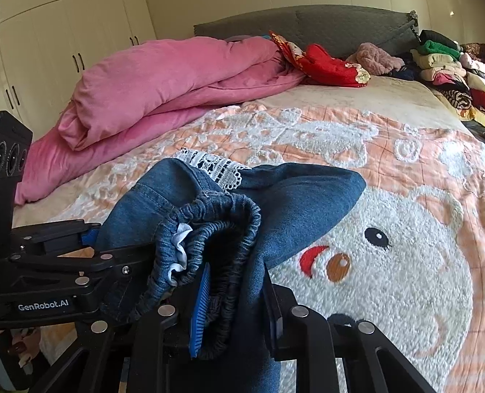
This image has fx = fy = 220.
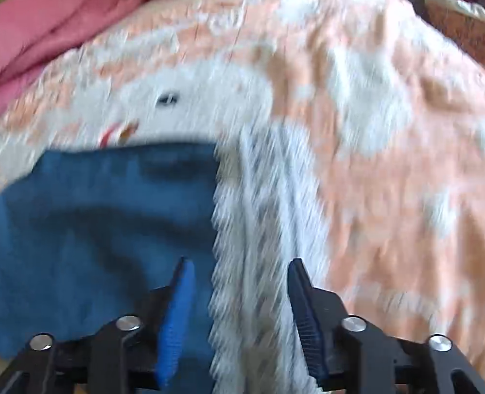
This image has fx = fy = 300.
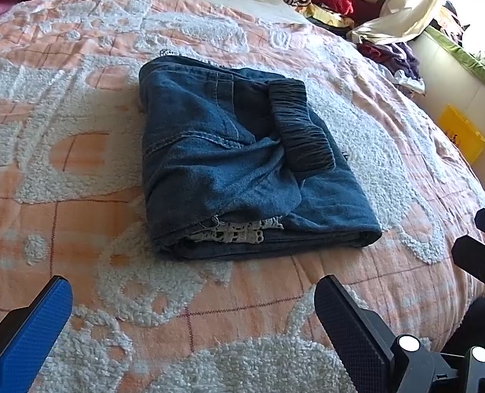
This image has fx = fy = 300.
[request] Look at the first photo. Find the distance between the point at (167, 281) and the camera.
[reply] Roughly 9.9 cm.
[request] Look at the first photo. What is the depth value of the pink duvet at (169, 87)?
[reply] 50.8 cm from the camera.
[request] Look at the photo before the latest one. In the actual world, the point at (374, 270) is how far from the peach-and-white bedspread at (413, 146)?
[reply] Around 11.8 cm.
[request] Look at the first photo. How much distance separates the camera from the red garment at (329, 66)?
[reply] Depth: 78.6 cm.
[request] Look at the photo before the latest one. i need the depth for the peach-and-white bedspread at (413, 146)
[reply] Approximately 21.9 cm.
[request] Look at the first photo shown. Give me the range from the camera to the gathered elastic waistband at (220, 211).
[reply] Depth: 12.1 cm.
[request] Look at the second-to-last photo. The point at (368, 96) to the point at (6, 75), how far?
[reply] Best guess: 84.3 cm.
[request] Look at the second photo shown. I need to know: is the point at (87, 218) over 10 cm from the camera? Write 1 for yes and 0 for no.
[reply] 1
